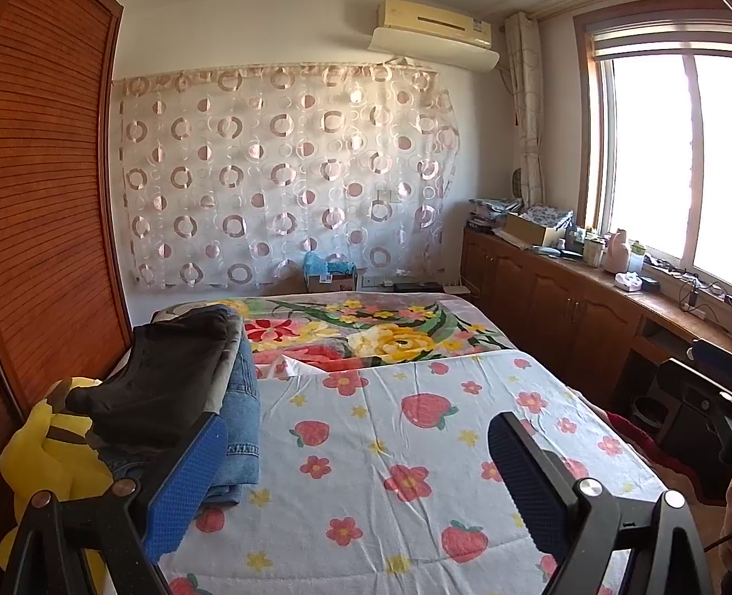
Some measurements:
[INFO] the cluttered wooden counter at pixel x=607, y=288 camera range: 121 cm
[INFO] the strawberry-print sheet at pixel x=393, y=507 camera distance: 31 cm
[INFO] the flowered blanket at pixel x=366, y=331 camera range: 128 cm
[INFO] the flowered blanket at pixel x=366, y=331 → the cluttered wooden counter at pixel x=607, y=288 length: 107 cm
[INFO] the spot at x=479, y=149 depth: 210 cm
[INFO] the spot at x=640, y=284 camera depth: 119 cm
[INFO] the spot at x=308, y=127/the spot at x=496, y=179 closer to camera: The spot at x=308, y=127
